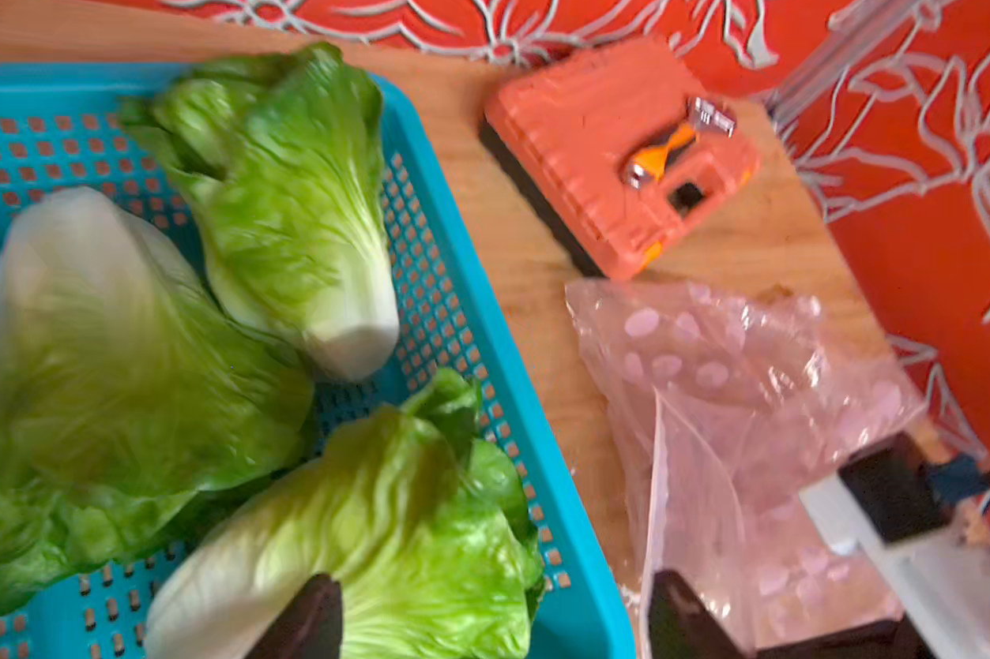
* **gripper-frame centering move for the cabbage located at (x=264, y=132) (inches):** 4 left, 2 up
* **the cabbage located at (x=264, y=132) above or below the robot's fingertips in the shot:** above
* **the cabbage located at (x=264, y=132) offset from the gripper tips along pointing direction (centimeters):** 16
